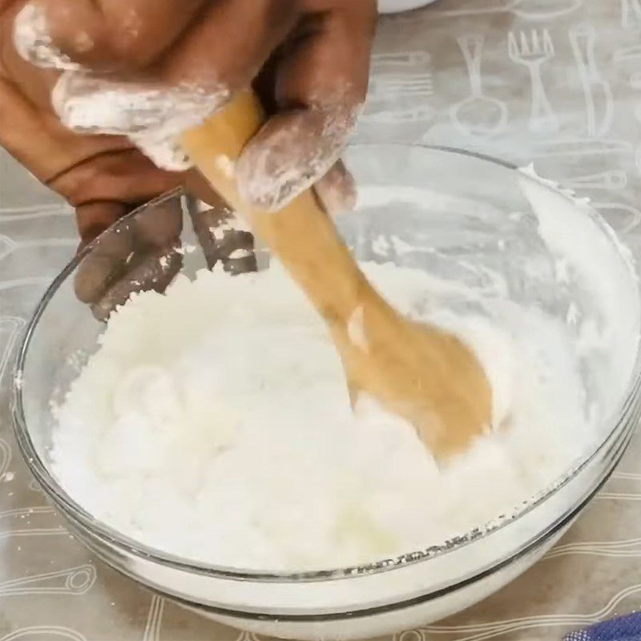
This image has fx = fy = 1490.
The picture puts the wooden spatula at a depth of 24 inches.
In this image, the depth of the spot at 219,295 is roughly 28 inches.
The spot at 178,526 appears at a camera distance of 25 inches.
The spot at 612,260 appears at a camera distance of 25 inches.
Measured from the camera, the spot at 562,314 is 27 inches away.
